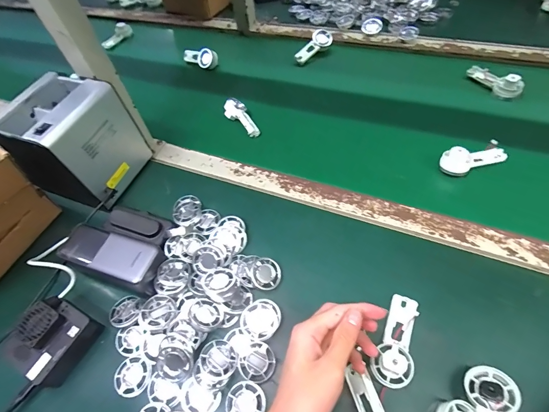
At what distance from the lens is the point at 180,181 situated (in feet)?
1.653

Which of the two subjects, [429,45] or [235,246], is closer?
[235,246]

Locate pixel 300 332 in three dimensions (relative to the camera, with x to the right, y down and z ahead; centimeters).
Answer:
(2.2, 11.1, 27.7)

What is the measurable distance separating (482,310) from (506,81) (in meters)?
0.407

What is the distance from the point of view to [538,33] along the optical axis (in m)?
0.683

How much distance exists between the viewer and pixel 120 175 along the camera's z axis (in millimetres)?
482

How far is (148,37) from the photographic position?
786mm

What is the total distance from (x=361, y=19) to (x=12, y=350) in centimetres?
84.1

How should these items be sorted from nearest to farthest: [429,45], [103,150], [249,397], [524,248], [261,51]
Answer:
[249,397] < [524,248] < [103,150] < [429,45] < [261,51]

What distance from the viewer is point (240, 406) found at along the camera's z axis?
1.048 feet

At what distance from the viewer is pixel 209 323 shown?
0.351 m

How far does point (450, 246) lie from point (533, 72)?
41.9 centimetres

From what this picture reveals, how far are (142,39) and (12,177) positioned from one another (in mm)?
554

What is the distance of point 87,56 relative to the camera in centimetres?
40.9

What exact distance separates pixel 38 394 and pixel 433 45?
0.846 metres

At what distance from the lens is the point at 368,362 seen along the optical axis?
329 mm

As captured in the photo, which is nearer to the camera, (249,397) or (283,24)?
(249,397)

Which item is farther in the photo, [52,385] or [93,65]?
[93,65]

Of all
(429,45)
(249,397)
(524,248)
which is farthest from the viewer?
(429,45)

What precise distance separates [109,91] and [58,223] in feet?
0.721

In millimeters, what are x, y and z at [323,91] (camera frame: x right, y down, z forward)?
(100, -239, 661)

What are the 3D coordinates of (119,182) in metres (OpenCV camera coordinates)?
(-0.245, -0.036, 0.490)

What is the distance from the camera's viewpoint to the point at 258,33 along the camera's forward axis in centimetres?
76.2
